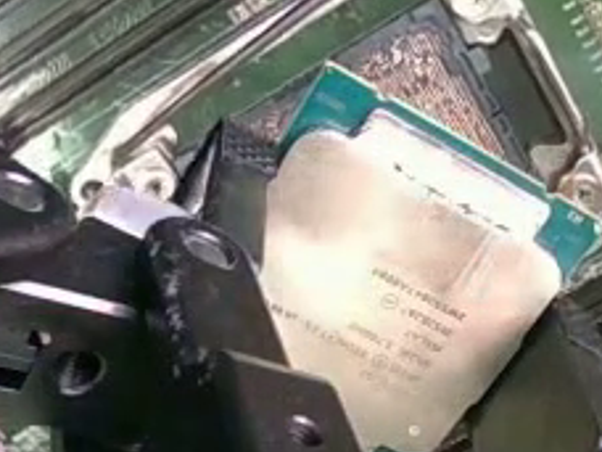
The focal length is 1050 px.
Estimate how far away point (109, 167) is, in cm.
20.6
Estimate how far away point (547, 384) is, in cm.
14.4
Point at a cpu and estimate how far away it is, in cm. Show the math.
Position in the image: (405, 300)
Opposite edges: (269, 183), (506, 364)
Span in pixels = sqrt((506 - 269)^2 + (364 - 183)^2) = 298 px
Actual span ≈ 4.4 cm
Distance = focal length * actual span / span in pixels = 1050 * 4.4 / 298 = 15.5 cm
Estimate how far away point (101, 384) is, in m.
0.11
